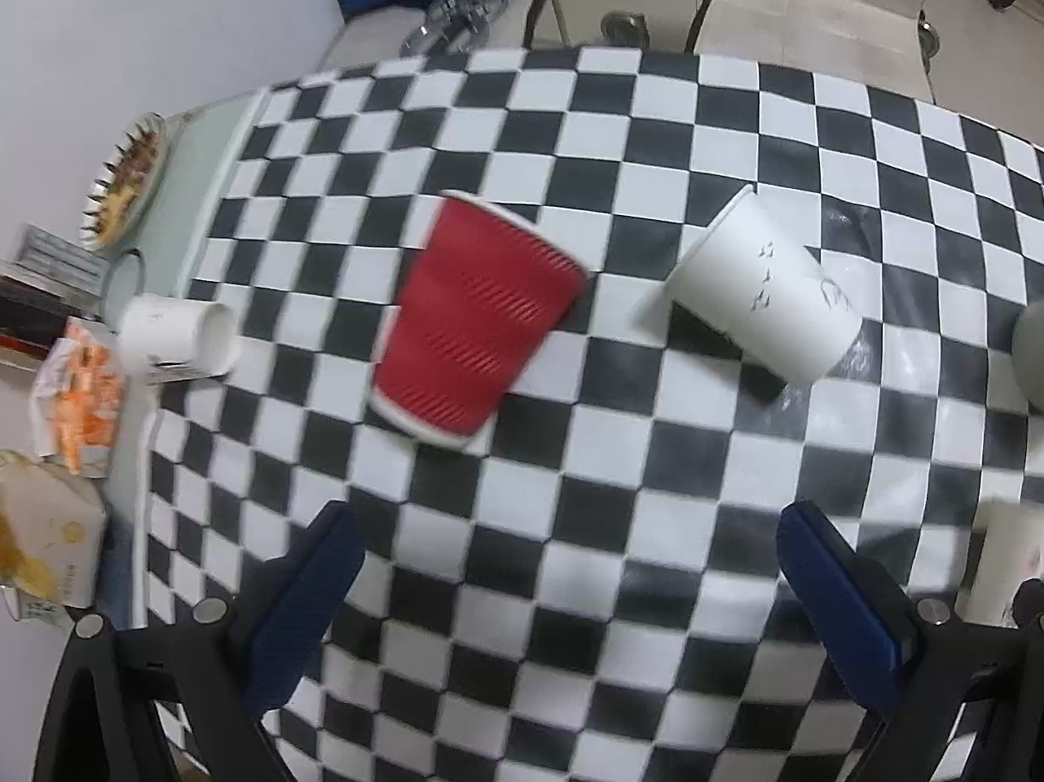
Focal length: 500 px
Teleop here, how wide is the red paper cup at pixel (486, 292) so I can set the jaws? Answer in a sentence.
The breadth of the red paper cup at pixel (486, 292) is about 7.5 centimeters.
Checking: how far is the red paper cup at pixel (486, 292) from the white paper cup at pixel (753, 284)? Answer in a sentence.
Measured point to point, the red paper cup at pixel (486, 292) and the white paper cup at pixel (753, 284) are 12.7 centimeters apart.
Sanity check: how long is the red paper cup at pixel (486, 292) really? Answer in a sentence.
In the real world, the longest dimension of the red paper cup at pixel (486, 292) is about 11.8 centimeters.
